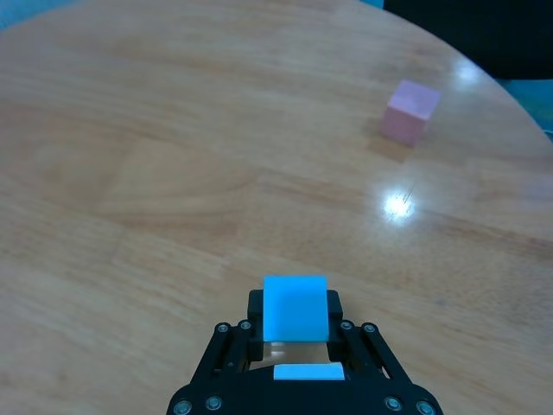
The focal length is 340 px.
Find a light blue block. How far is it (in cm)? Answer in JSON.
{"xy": [295, 300], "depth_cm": 14.9}
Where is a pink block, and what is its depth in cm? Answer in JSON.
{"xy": [411, 105], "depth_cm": 23.8}
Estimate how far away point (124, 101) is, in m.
0.295
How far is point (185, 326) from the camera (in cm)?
20.5
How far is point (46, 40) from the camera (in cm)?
33.9
